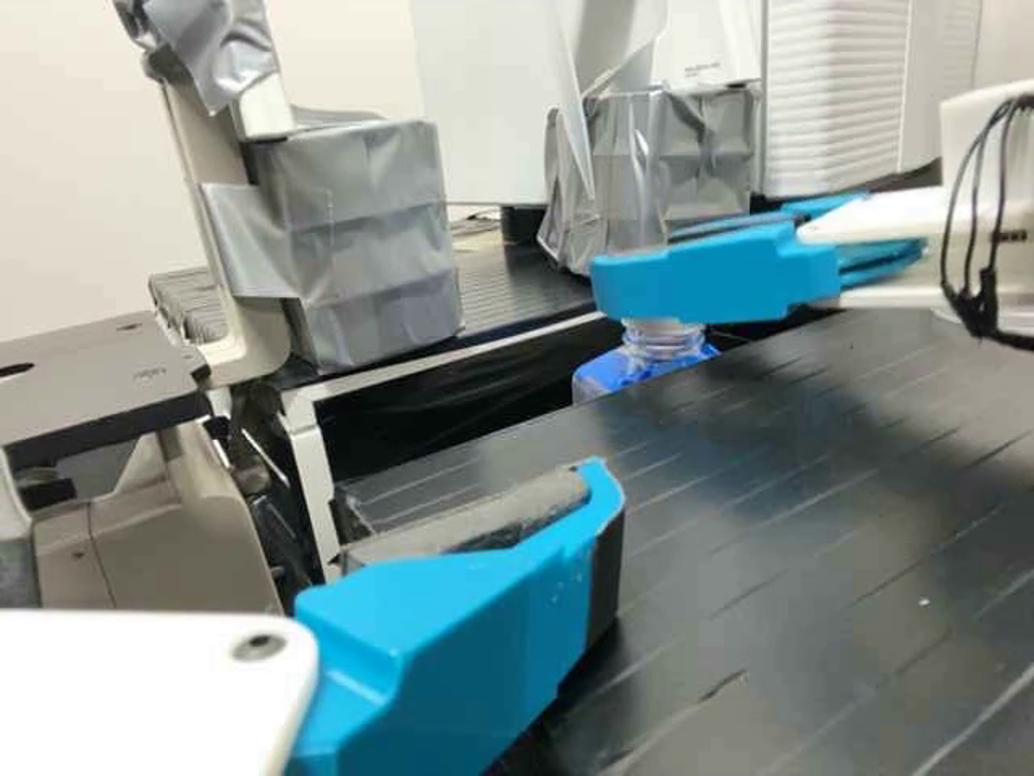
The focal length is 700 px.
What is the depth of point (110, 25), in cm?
84.5
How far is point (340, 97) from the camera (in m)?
0.993
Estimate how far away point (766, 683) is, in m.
0.138
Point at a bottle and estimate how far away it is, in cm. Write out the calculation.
Position in the image: (663, 346)
Edge pixels: (575, 371), (704, 327)
Size in the image = √((704 - 575)² + (371 - 327)²) = 136 px
True size ≈ 6.7 cm
Distance = focal length × true size / size in the image = 700 × 6.7 / 136 = 34.5 cm
